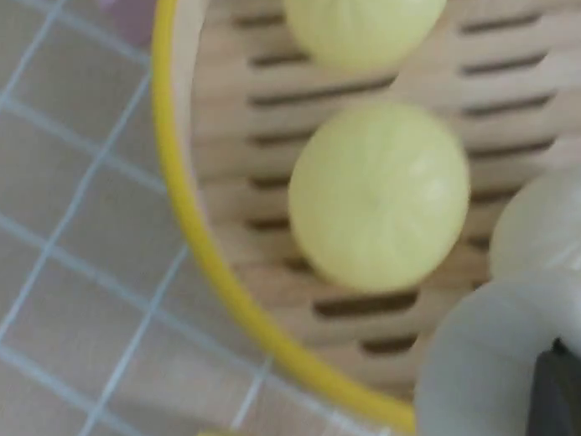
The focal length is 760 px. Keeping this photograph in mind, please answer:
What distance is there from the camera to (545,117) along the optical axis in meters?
0.252

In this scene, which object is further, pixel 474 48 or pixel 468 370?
pixel 474 48

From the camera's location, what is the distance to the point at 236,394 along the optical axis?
0.280 m

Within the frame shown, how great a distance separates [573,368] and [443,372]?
0.033m

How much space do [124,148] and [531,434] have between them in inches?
8.99

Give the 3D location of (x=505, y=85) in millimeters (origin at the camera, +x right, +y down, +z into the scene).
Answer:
(72, -45, 257)

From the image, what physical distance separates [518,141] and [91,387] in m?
0.180

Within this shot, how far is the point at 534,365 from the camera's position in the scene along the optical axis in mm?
116

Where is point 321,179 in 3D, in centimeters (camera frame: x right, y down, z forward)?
(1.0, -1.2, 23.4)

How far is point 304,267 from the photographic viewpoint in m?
0.253

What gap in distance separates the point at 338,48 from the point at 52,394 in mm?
168

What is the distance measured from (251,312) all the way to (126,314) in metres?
0.088

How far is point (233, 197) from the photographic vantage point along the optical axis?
262 mm

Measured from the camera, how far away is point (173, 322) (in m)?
0.290

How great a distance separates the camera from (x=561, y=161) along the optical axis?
24.8 centimetres

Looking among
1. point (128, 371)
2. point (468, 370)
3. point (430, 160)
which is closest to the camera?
point (468, 370)

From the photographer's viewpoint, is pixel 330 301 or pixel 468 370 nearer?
pixel 468 370

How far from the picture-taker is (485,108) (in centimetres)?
25.9

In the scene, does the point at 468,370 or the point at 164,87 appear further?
the point at 164,87

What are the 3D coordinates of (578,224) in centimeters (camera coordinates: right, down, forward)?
(8.0, 0.2, 21.0)

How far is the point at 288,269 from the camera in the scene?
25.3 centimetres

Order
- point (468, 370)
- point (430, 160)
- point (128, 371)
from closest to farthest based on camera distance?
point (468, 370) < point (430, 160) < point (128, 371)

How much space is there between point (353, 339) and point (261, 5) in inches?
4.86
